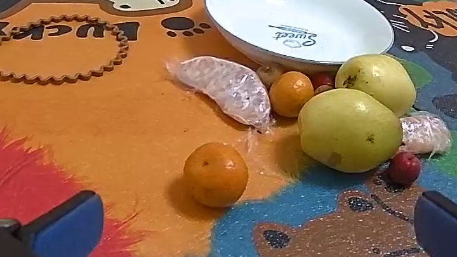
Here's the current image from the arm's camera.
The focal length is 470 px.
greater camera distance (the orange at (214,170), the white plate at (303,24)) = The white plate.
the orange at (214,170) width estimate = 4.2 cm.
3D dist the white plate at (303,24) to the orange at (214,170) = 29.0 cm.
